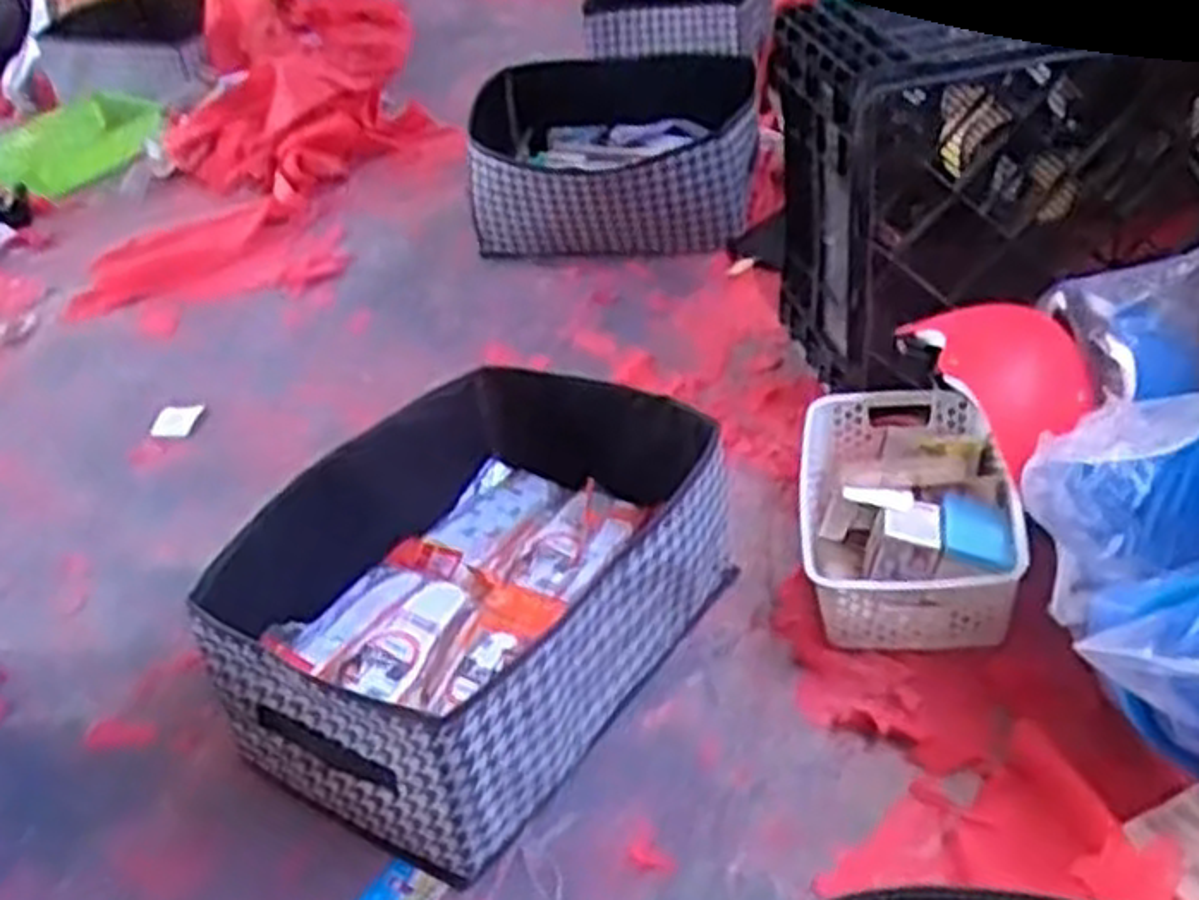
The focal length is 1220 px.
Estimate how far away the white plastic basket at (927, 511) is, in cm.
120.1
